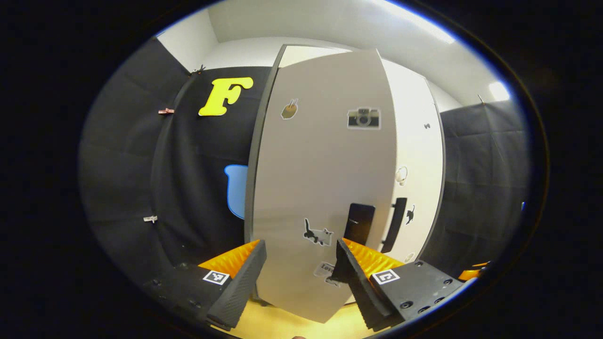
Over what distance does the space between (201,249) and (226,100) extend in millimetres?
981

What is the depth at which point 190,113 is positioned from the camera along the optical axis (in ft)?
2.116

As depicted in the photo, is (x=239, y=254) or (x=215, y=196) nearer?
(x=239, y=254)

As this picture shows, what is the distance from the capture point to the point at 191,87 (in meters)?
0.643

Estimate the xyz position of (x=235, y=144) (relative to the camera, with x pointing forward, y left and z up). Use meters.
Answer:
(0.662, 0.317, 0.148)

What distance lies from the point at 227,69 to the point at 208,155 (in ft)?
2.206

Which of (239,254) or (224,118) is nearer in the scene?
(239,254)

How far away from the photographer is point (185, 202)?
2.055 feet

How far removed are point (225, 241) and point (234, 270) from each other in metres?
0.743

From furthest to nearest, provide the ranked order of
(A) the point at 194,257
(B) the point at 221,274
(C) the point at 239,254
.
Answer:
1. (A) the point at 194,257
2. (C) the point at 239,254
3. (B) the point at 221,274

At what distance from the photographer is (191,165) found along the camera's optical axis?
2.101 ft

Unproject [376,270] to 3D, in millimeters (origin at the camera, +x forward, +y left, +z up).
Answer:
(73, -51, -77)

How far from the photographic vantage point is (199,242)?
625 mm

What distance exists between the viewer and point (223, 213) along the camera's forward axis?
646 millimetres

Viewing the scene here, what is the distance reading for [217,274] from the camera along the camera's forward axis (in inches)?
2.44

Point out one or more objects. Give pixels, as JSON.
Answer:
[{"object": "dark handle", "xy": [395, 225]}]

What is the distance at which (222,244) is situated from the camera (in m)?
0.640

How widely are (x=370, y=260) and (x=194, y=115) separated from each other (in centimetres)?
98.4
